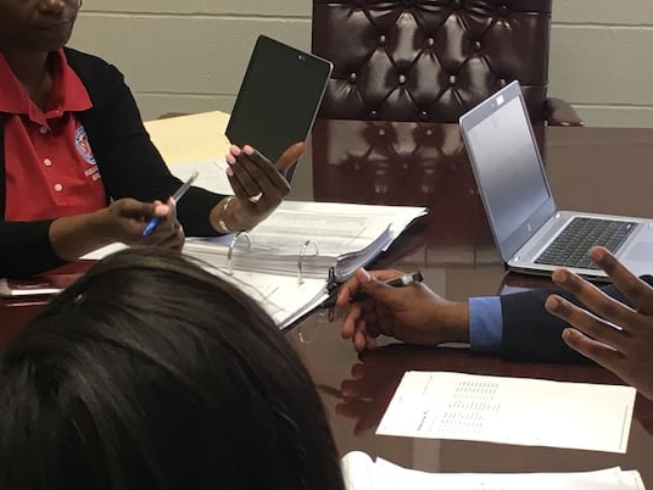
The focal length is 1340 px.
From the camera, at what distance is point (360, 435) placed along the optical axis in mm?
1392

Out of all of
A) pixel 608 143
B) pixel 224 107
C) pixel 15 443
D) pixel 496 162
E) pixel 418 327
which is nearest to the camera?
pixel 15 443

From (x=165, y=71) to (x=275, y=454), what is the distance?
3.19 metres

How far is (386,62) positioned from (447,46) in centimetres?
15

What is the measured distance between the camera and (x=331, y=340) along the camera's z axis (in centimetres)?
167

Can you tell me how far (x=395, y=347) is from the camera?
1637mm

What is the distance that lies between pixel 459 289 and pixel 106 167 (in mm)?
733

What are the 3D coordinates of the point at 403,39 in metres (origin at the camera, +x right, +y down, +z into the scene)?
(0.19, -0.49, 3.19)

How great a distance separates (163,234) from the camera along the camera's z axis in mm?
1846

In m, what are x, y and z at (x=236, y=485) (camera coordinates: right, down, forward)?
(-0.04, 0.10, 0.58)

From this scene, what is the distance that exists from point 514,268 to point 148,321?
52.7 inches

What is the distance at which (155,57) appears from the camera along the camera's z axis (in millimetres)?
3701

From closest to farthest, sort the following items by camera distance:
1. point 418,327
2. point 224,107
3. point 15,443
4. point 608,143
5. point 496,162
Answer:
1. point 15,443
2. point 418,327
3. point 496,162
4. point 608,143
5. point 224,107

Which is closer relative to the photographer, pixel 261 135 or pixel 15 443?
pixel 15 443

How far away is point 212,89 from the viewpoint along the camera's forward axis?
372 centimetres

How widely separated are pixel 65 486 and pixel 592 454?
877mm

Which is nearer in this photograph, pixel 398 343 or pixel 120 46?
pixel 398 343

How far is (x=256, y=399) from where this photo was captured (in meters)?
0.60

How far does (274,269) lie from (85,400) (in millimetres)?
1360

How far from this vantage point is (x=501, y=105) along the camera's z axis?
200 cm

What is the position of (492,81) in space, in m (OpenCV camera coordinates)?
(0.40, -0.39, 3.17)

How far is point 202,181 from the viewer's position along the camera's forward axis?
2.36m

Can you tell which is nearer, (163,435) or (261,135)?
(163,435)
